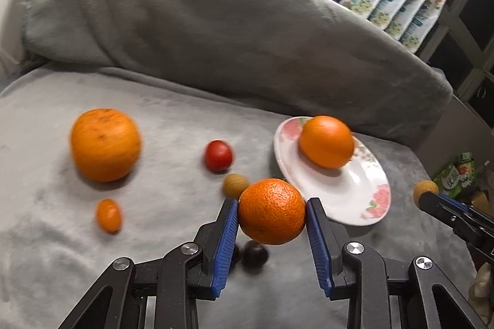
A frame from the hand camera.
Going by the photo, to move the red tomato at (219, 153) to where the large orange at (105, 137) is, would you go right or left?
[A] left
[B] right
Answer: A
Left or right: which way does the white floral plate at (353, 194) travel to reach the large orange at (105, 137) in this shot?
[A] left
[B] right
Answer: A
With respect to the picture, does the white floral plate at (353, 194) head down or up to reach the large orange at (105, 137)?
[A] up
[B] down
Answer: A
Does the red tomato at (219, 153) have a width below 50 millimetres?
[A] No
[B] Yes
Answer: B
Versus the large orange at (105, 137), is the red tomato at (219, 153) closer or farther in camera depth?
[A] closer
[B] farther
Answer: B
i need to know: does the large orange at (105, 137) go farther from the camera or closer to the camera when it's moved to the white floral plate at (353, 194)?
[A] farther
[B] closer
Answer: A
